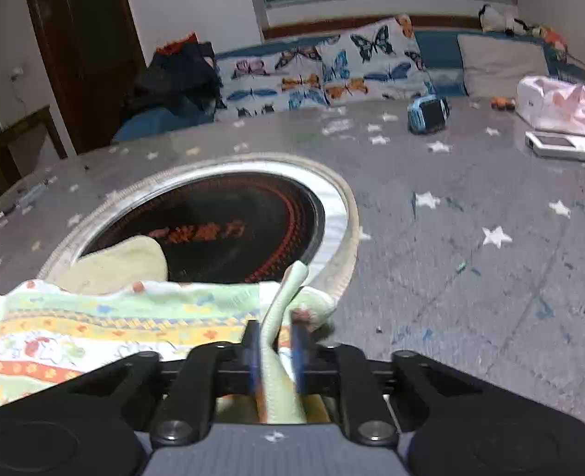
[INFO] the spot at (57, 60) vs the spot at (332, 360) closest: The spot at (332, 360)
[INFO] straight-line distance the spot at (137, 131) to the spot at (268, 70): 0.81 m
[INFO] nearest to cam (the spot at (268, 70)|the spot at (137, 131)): The spot at (137, 131)
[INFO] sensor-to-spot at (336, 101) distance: 1.69 m
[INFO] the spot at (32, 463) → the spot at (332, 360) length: 0.08 m
